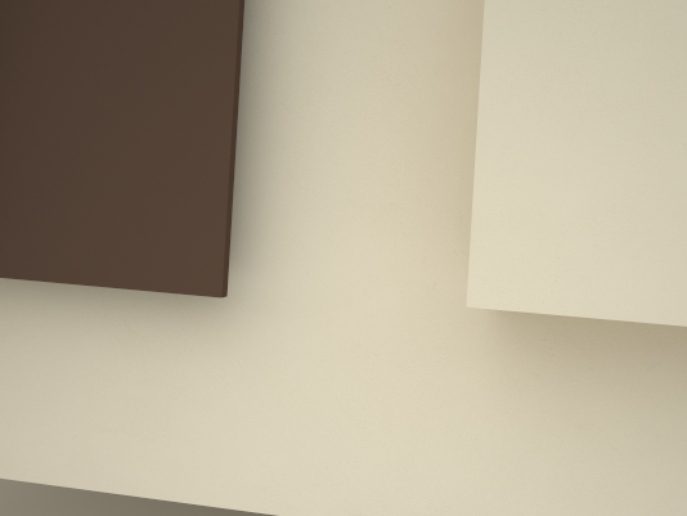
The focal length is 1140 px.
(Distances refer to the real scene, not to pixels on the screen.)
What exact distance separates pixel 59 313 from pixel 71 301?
0.16 ft

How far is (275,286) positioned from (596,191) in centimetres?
96

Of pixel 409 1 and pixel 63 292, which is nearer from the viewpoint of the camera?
pixel 409 1

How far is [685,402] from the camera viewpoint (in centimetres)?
287

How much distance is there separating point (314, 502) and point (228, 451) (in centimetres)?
28

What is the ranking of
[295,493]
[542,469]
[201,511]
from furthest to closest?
[201,511], [295,493], [542,469]

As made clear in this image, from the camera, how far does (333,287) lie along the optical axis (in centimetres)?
310

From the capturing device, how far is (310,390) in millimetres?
3139

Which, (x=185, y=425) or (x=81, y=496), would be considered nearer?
(x=185, y=425)

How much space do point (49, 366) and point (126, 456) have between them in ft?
1.13

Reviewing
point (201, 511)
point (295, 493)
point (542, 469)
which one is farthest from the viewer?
point (201, 511)

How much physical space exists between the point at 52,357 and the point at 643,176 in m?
1.77

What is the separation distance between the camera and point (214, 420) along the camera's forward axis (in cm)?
322

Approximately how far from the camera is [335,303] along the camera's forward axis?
3.10 meters

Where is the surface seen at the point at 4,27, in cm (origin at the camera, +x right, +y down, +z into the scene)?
(-94, -64, 318)

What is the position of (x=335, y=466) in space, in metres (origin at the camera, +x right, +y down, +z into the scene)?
(-0.02, 0.56, 3.13)

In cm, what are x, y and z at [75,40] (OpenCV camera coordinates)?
(-73, -59, 312)

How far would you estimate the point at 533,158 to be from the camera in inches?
104

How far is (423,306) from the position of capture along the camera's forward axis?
9.96 ft

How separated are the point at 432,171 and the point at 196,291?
0.70 metres

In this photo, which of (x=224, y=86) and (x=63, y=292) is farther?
(x=63, y=292)

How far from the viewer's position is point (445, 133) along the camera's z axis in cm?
299

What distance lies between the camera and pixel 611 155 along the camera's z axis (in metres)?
2.60
